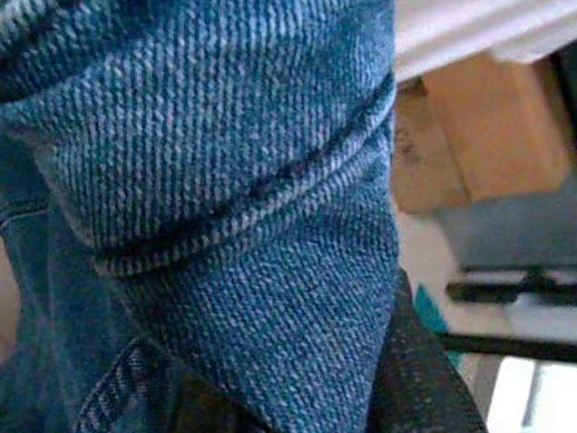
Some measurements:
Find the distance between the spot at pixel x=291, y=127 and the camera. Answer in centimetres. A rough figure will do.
That's 6 cm.
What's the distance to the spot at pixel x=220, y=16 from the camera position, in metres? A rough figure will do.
I'd say 0.06 m.
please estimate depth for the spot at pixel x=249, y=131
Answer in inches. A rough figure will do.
I'd estimate 2 in.
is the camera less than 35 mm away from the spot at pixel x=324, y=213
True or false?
false
